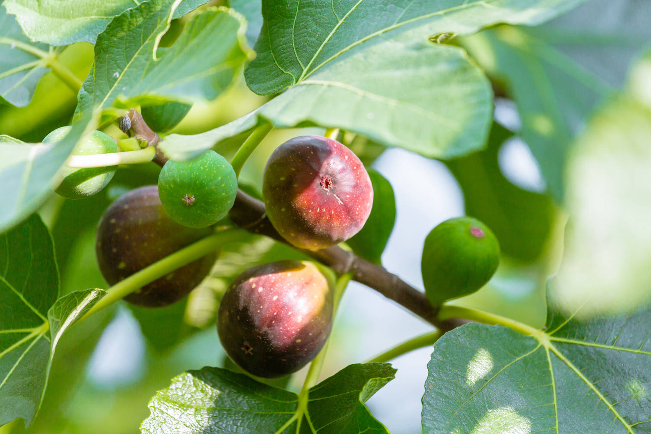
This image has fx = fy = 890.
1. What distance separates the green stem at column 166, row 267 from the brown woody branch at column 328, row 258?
approx. 7.7 cm
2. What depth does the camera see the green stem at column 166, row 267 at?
approx. 40.0 cm
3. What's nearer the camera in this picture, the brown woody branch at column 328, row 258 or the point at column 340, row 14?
the point at column 340, row 14
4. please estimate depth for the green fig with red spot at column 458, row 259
approx. 42.1 cm
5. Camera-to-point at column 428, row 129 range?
approx. 27.7 cm
